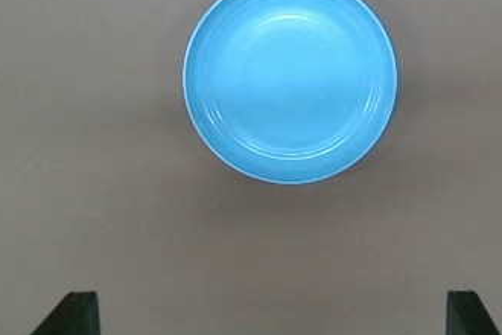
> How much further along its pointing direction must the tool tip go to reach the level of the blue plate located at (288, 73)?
Roughly 40.2cm.
